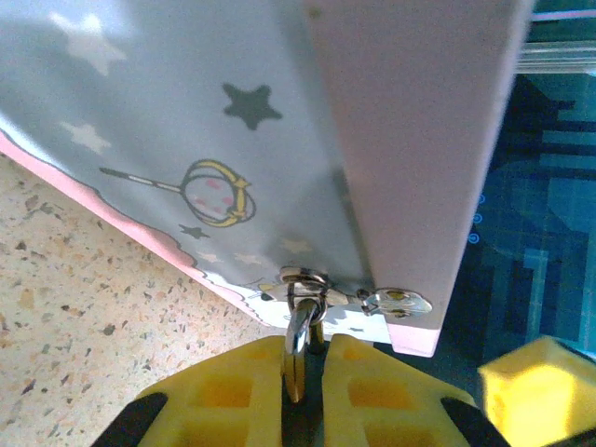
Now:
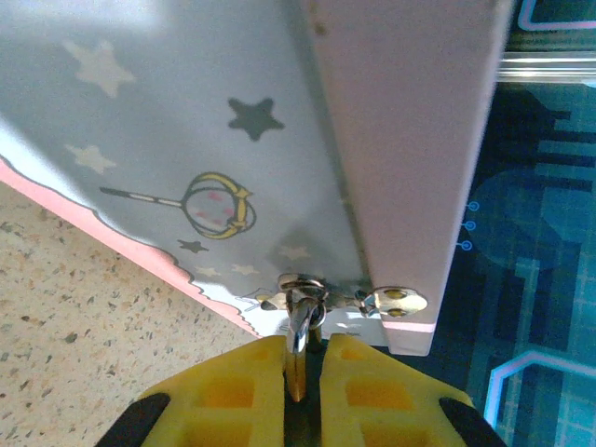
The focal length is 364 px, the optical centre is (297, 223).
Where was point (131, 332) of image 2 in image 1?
[166, 325]
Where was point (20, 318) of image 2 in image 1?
[61, 307]
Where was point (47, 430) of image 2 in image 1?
[87, 428]
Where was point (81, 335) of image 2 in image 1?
[118, 327]
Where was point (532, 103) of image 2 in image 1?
[534, 94]
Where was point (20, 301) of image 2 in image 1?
[60, 289]
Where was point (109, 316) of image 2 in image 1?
[145, 307]
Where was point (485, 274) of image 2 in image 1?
[493, 266]
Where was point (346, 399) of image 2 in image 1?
on the gripper
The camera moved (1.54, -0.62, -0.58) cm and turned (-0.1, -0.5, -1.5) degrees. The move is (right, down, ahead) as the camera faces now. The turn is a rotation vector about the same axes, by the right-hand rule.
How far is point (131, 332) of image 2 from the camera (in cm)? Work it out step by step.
Same point in image 1: (166, 325)
Lens distortion: small
Corrected for the turn = (166, 325) rotated by (0.1, 0.5, 1.5) degrees = (167, 321)
Disparity in x = 167 − 131 = 36 px
Pixels from centre = 167 − 297 = -130 px
Depth = (focal length × move right − pixels from centre × move ahead) / disparity = (364 × 1.54 − (-130) × (-0.58)) / 36 = (560.56 − 75.4) / 36 = 485.16 / 36 = 13.5 cm
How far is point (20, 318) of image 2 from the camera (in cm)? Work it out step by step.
Same point in image 1: (61, 307)
Lens distortion: small
Corrected for the turn = (61, 307) rotated by (0.1, 0.5, 1.5) degrees = (63, 300)
Disparity in x = 63 − 20 = 43 px
Pixels from centre = 63 − 297 = -234 px
Depth = (focal length × move right − pixels from centre × move ahead) / disparity = (364 × 1.54 − (-234) × (-0.58)) / 43 = (560.56 − 135.72) / 43 = 424.84 / 43 = 9.9 cm
